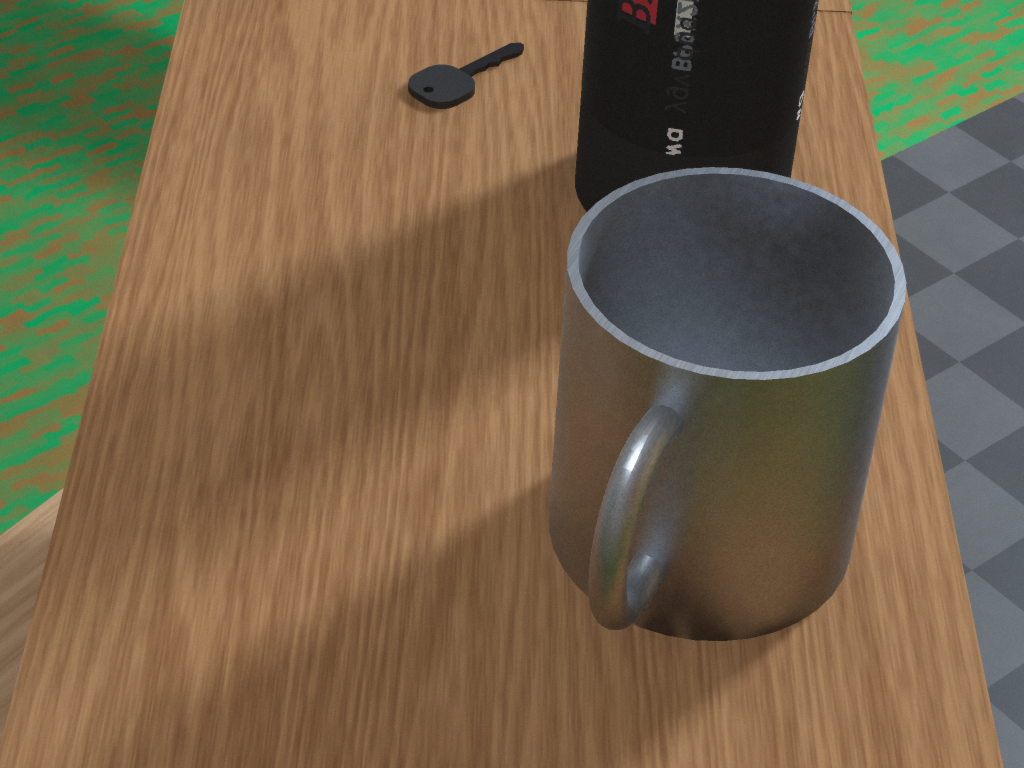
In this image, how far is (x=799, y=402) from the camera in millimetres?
528

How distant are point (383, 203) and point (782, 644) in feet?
0.765

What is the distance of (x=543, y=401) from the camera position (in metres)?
0.657

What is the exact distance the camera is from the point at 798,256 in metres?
0.595

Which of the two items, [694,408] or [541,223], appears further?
[541,223]

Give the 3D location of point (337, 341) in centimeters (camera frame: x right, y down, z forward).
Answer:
(-5.6, -1.4, 67.5)

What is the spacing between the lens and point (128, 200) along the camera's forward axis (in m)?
2.576

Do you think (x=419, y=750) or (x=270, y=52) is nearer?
(x=419, y=750)

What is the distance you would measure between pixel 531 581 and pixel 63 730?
137mm

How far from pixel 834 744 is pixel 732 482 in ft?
0.257

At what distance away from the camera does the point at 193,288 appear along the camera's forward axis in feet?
2.270

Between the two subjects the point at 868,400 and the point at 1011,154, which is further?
the point at 1011,154

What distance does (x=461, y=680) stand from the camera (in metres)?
0.571

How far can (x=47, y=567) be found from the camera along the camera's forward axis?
0.596 metres

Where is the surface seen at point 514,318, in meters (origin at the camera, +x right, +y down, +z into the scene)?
(0.001, -0.022, 0.687)

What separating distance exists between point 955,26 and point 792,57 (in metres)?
2.369

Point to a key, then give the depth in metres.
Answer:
(454, 80), 0.784 metres

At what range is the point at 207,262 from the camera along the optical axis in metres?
0.702
